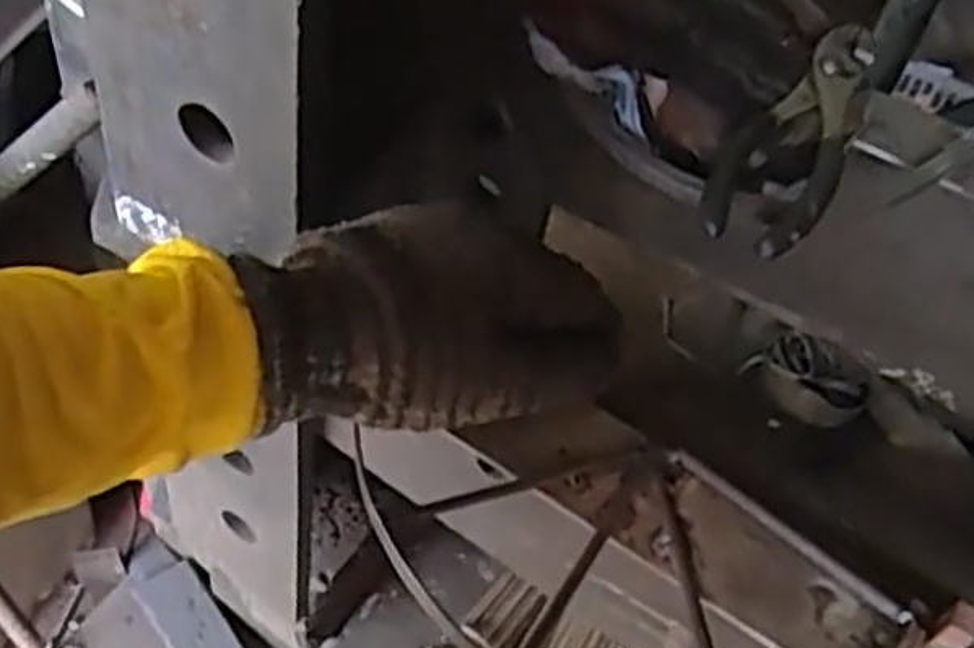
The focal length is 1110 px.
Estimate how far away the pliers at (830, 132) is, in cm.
57.9
